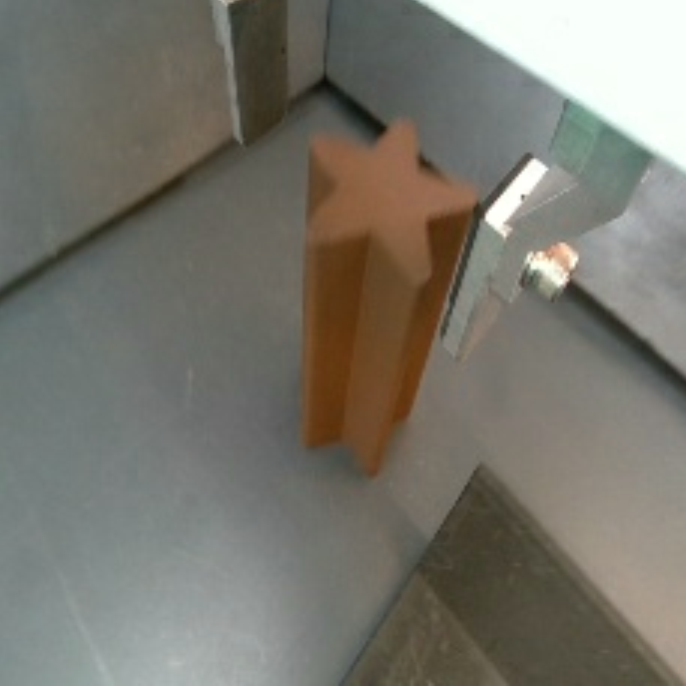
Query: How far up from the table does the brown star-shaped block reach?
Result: 10.1 centimetres
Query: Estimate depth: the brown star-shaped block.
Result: 13.3 centimetres
